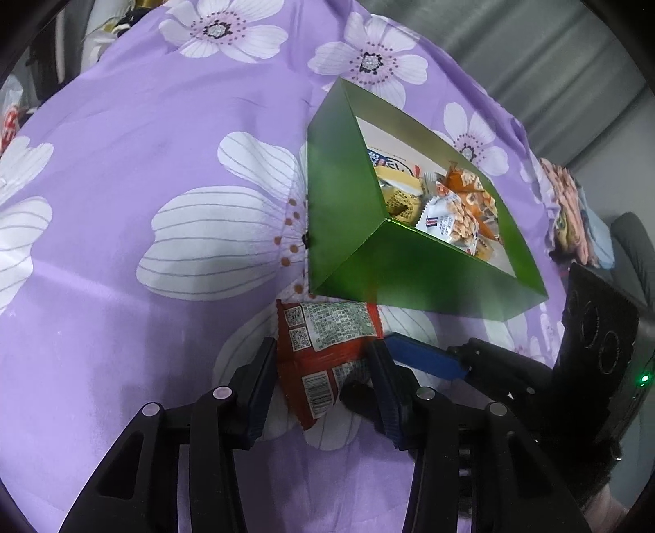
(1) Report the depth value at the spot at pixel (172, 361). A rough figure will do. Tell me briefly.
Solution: Maybe 4 inches.
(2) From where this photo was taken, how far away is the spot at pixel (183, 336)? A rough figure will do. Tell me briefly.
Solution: 4 inches or so.
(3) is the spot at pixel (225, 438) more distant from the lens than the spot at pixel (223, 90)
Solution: no
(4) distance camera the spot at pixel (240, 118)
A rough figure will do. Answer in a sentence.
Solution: The depth is 7 inches.
